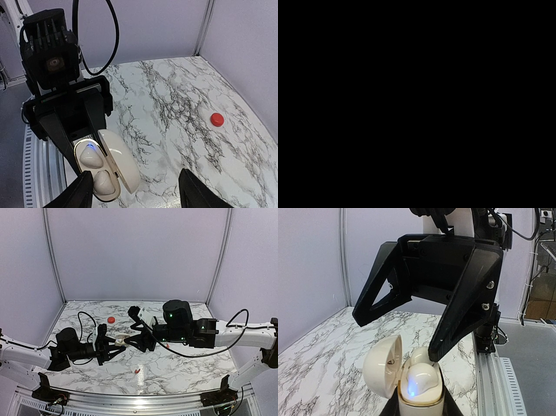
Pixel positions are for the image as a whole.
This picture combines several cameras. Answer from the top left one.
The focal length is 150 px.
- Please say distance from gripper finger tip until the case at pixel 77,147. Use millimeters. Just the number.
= 51
